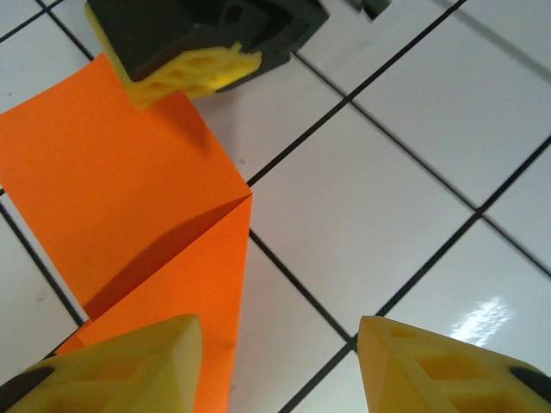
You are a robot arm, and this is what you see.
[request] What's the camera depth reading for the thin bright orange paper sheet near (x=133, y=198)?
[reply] 5.5 inches
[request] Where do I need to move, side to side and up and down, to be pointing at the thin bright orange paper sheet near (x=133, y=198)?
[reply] left by 2.4 inches and up by 0.5 inches
